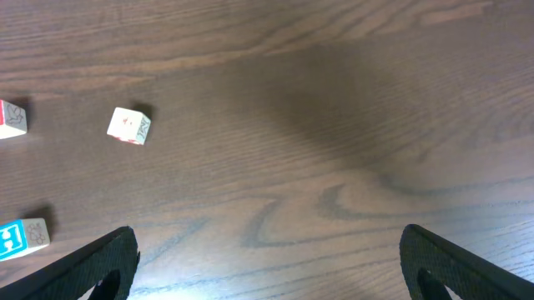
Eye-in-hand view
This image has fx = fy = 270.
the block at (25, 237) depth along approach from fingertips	122mm.
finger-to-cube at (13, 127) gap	333mm.
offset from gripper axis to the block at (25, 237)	Left 227mm and down 111mm.
